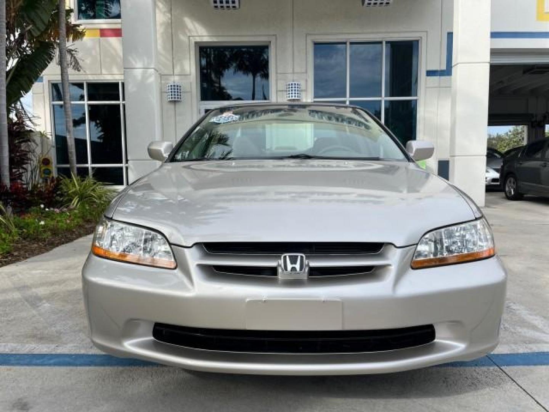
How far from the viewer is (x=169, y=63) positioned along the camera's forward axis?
32.7 feet

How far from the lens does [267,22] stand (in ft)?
32.5

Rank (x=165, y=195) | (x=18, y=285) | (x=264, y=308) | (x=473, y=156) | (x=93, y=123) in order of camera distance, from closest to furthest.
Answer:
(x=264, y=308) → (x=165, y=195) → (x=18, y=285) → (x=473, y=156) → (x=93, y=123)

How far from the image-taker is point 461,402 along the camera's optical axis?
2084 millimetres

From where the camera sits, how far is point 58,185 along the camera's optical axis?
315 inches

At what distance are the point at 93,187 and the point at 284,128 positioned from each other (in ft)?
19.6

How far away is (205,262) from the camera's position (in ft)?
6.01

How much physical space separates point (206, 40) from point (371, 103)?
403cm

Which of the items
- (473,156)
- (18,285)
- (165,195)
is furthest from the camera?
(473,156)

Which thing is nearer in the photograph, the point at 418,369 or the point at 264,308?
the point at 264,308

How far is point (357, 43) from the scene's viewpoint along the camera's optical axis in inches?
399

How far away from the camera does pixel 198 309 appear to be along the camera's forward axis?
1.77 metres

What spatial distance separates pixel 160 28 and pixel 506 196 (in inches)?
374

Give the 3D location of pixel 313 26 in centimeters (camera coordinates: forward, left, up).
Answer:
(993, -87, 400)

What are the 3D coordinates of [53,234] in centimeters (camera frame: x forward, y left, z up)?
(611, 304, -39)

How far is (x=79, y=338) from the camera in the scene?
9.45ft

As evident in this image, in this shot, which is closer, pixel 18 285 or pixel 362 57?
pixel 18 285

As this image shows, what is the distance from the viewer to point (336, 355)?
1836mm

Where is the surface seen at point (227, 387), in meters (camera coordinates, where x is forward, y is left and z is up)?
(2.21, 0.23, -0.90)

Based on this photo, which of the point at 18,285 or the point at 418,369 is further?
the point at 18,285

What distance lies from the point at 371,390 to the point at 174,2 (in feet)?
32.1

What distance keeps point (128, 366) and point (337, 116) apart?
7.75 feet

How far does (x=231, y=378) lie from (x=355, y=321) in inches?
34.1
